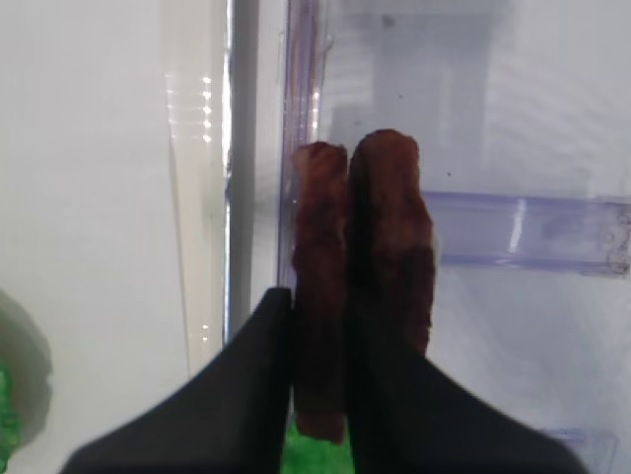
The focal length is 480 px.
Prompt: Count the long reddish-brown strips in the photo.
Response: Two strips.

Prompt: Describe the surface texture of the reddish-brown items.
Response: Their surface looks rough and uneven, with bumpy edges.

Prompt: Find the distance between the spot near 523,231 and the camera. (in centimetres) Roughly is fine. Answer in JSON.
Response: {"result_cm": 22}

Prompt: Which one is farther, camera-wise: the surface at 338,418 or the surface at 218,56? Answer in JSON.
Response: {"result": "surface at 218,56"}

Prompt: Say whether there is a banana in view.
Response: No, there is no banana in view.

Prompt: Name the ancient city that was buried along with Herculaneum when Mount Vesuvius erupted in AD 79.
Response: The city was Pompeii.

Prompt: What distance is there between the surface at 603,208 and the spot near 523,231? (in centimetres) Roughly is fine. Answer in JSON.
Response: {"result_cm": 4}

